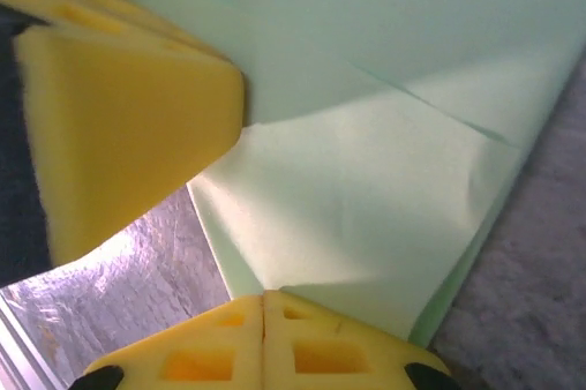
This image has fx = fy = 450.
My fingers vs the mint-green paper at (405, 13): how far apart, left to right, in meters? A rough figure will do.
right: 0.02 meters
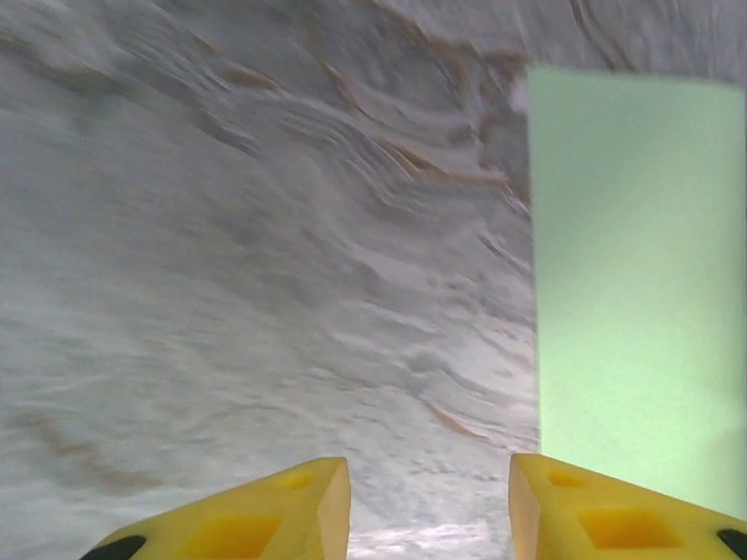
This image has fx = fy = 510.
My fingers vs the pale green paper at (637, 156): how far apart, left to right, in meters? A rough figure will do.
right: 0.08 meters
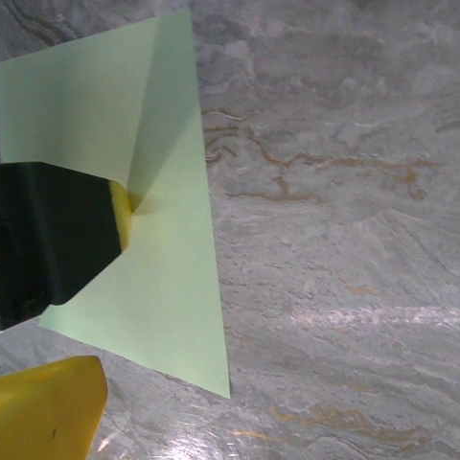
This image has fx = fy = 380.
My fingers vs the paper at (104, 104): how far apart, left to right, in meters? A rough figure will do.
left: 0.10 meters
